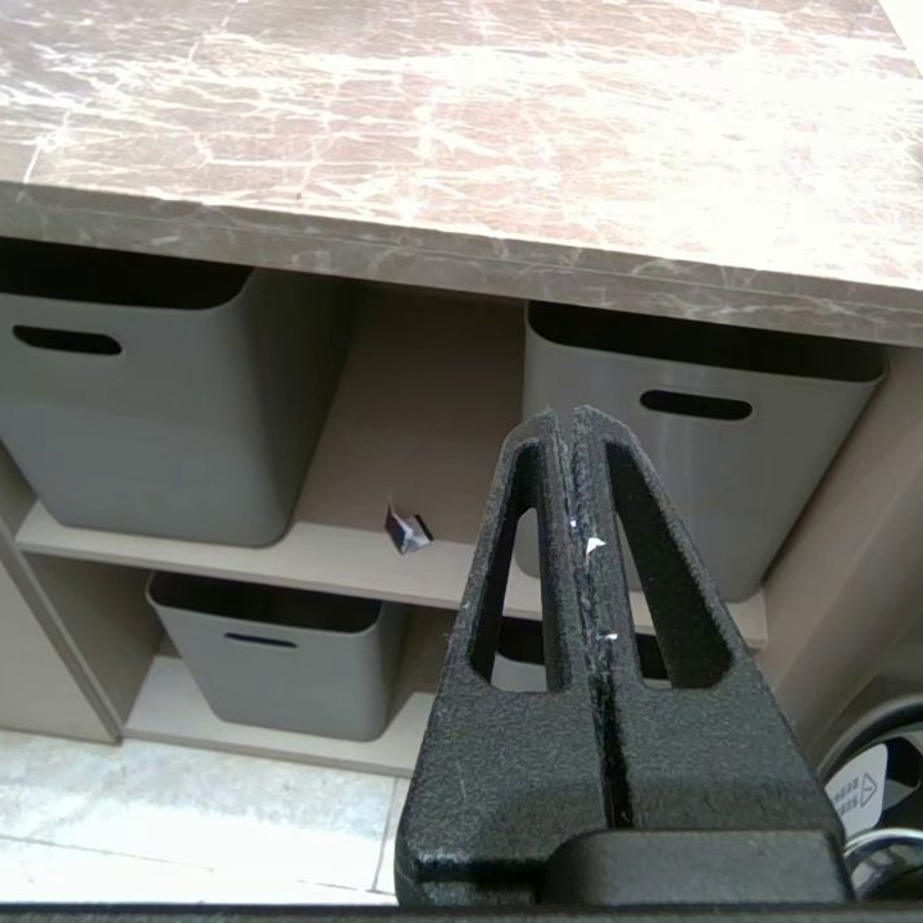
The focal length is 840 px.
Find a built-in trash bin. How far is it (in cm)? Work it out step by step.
Location: (287, 651)
Edge pixels: (175, 644), (394, 674)
Size in pixels = √((394 - 175)² + (674 - 644)²) = 221 px
Actual size ≈ 25.0 cm
Distance = focal length × actual size / size in pixels = 840 × 25.0 / 221 = 95.0 cm
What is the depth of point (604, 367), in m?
0.572
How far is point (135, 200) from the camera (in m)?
0.436
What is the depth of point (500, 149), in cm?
49.0
